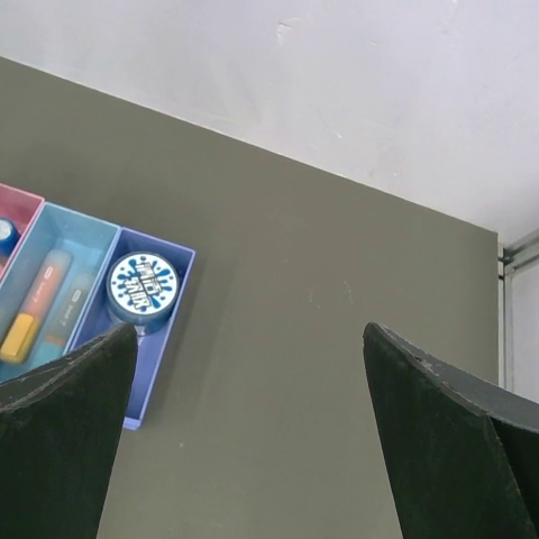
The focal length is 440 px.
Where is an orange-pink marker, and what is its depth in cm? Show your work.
Pixel: (37, 304)
Edge pixels: (7, 363), (63, 253)
Size in pixels = √((63 - 7)² + (363 - 253)²) = 123 px
True size ≈ 11.9 cm
Depth = focal length · true size / size in pixels = 440 · 11.9 / 123 = 42.6 cm
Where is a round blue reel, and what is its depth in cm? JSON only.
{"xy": [138, 286], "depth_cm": 39.9}
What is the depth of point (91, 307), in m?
0.394
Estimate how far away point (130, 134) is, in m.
0.540
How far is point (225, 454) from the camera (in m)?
0.428
